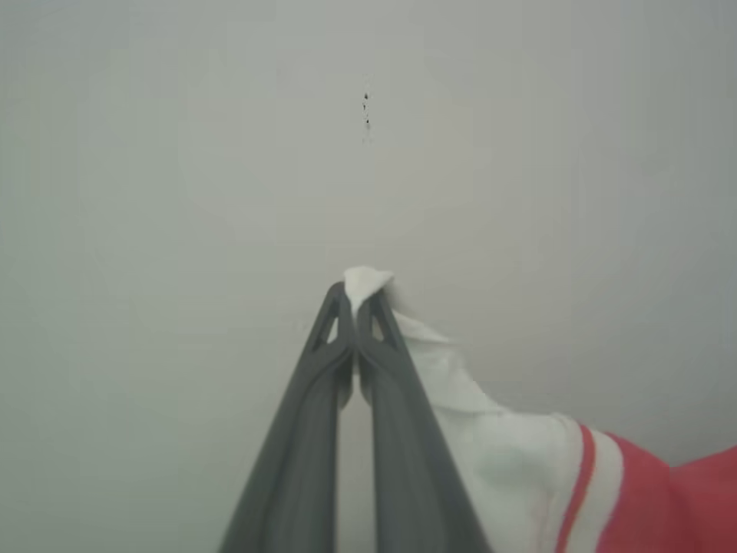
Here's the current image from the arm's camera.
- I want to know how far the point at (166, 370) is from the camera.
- 0.456m.
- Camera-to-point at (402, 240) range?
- 0.454m.
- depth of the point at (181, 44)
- 0.371m.
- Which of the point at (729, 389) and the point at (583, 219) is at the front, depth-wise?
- The point at (583, 219).
